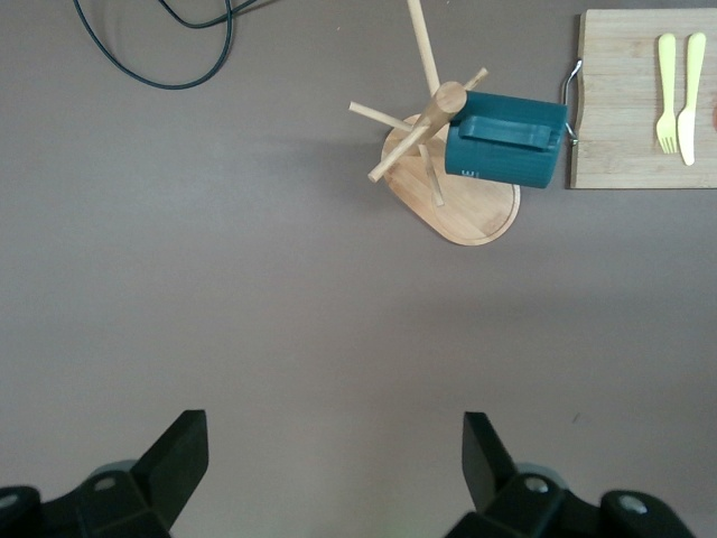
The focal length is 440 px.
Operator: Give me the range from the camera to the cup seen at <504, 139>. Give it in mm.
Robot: 360 millimeters
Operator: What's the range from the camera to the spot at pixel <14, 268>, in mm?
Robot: 644 millimeters
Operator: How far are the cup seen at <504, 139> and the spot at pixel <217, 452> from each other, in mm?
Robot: 624 millimeters
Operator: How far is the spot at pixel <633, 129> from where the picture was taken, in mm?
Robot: 606 millimeters
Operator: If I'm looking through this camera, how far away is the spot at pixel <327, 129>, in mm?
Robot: 621 millimeters
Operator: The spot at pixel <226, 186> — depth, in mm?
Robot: 631 millimeters
